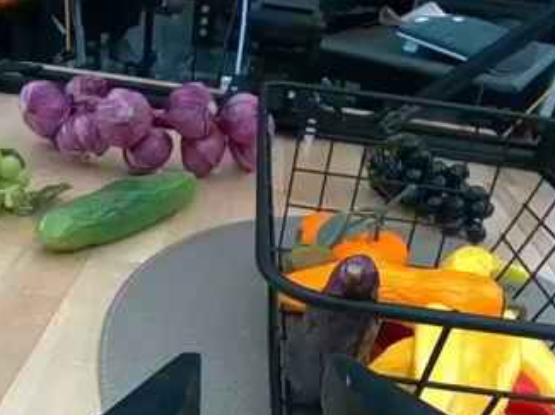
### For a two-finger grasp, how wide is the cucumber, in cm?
approximately 4.4 centimeters

